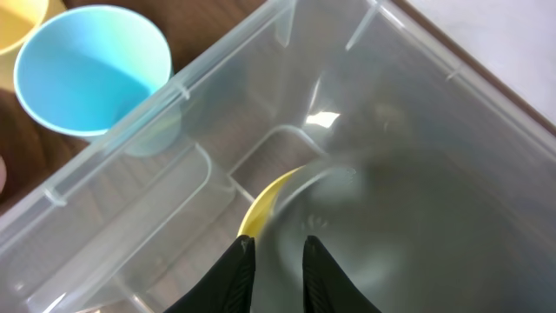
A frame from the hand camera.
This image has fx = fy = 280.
the yellow cup at pixel (16, 30) depth (from camera) (centimetres): 18.8
wrist image vertical delta from the gripper's centerline to the yellow cup at pixel (16, 30) (centimetres): up 6.9
lateral correction for the yellow cup at pixel (16, 30): left
